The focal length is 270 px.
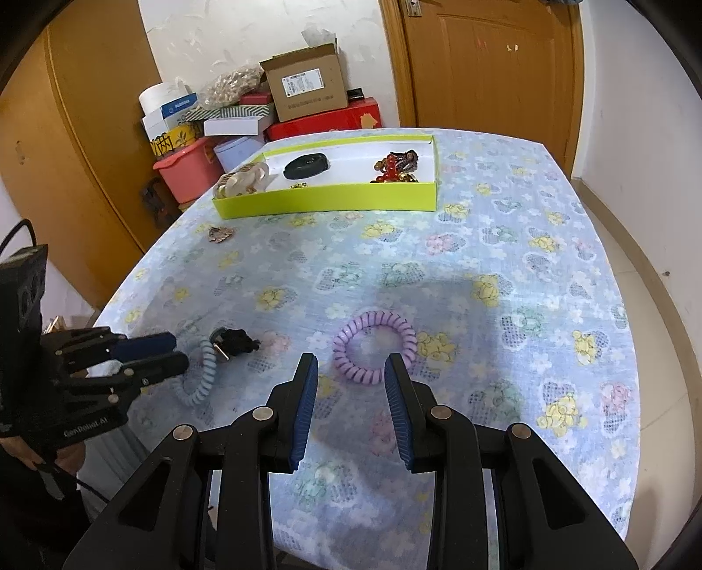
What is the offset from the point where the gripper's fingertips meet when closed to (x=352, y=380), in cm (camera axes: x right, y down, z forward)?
(0.0, 1.6, 3.1)

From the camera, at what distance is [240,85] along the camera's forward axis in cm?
61.4

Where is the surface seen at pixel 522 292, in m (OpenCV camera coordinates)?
(0.130, -0.002, 0.174)

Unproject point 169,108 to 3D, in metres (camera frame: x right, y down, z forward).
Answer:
(-0.647, -0.668, 0.626)

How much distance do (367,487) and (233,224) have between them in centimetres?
31.7

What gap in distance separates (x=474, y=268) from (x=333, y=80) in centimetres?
84.5

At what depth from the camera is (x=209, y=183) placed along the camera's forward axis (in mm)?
845

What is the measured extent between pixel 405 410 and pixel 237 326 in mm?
165

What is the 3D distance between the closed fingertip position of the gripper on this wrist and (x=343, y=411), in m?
0.038

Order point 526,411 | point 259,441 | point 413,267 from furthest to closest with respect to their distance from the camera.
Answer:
point 413,267
point 526,411
point 259,441

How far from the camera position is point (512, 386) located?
13.5 centimetres

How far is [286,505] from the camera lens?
114 millimetres

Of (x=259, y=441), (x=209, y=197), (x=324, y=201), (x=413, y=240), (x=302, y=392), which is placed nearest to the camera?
(x=259, y=441)

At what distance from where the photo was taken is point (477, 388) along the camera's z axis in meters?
0.141

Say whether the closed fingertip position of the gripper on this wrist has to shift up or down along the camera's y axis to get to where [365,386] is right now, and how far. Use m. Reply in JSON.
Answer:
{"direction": "down", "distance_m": 0.019}

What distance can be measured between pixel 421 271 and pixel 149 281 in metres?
0.323

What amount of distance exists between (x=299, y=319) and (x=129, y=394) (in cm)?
13.4

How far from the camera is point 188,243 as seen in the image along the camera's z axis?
1.029ft

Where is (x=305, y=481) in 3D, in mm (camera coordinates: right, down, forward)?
(-25, 104, 124)

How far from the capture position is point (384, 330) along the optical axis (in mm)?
179

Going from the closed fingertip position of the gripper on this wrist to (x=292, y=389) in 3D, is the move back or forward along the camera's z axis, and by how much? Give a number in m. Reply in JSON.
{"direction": "back", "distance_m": 0.038}

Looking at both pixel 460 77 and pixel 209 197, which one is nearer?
pixel 209 197

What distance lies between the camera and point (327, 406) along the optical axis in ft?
0.500

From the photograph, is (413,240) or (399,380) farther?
(413,240)

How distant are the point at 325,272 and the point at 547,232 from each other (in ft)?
0.716

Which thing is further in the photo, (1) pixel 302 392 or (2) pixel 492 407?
(2) pixel 492 407

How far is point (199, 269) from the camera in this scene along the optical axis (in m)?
0.267
